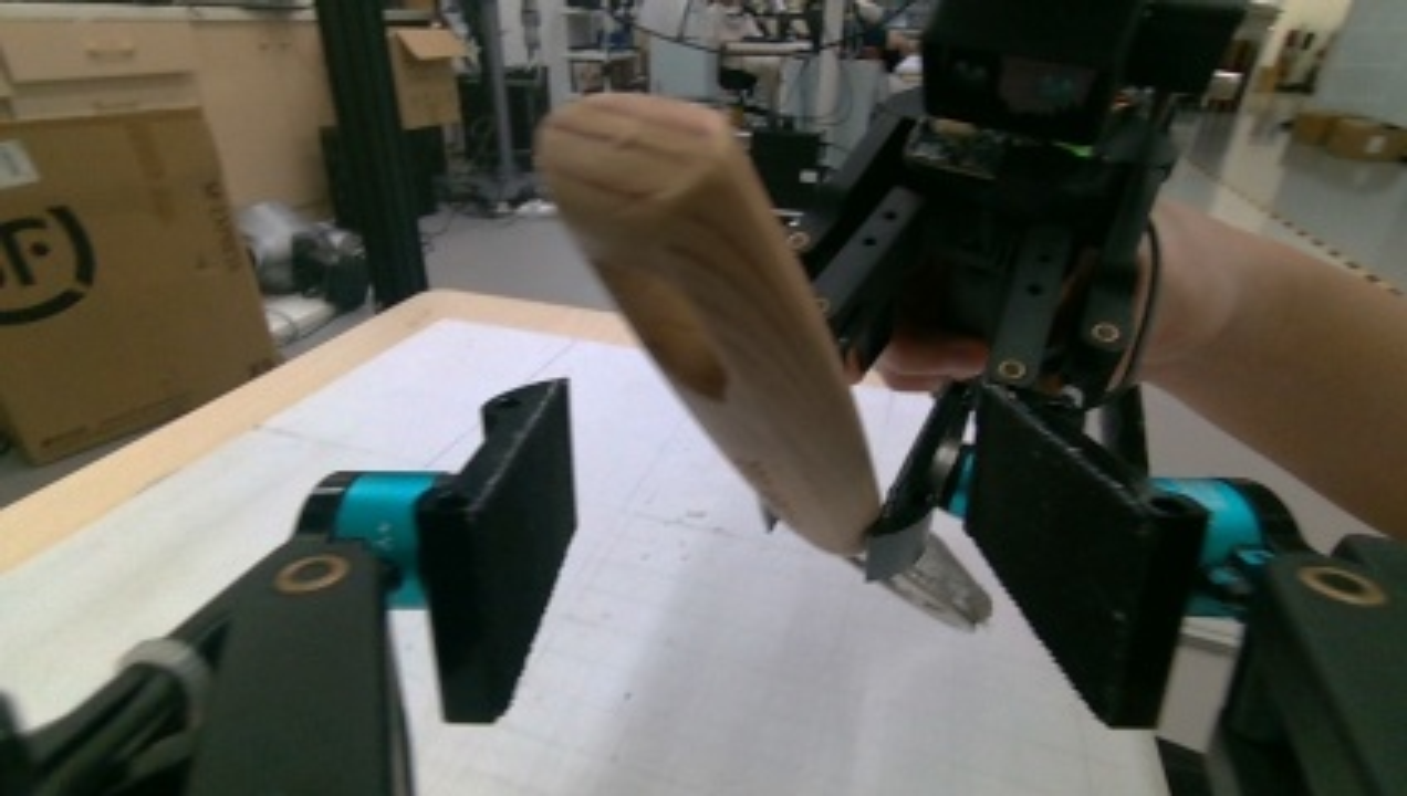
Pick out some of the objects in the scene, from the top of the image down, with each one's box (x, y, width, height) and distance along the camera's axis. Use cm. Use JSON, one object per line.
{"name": "brown cardboard box", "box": [0, 20, 199, 99], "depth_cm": 211.6}
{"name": "brown cardboard box", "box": [388, 30, 80, 99], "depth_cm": 298.5}
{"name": "brown cardboard box", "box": [1251, 66, 30, 27], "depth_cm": 424.1}
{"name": "brown cardboard box", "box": [0, 109, 275, 355], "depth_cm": 155.2}
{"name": "brown cardboard box", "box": [1291, 109, 56, 37], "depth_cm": 398.2}

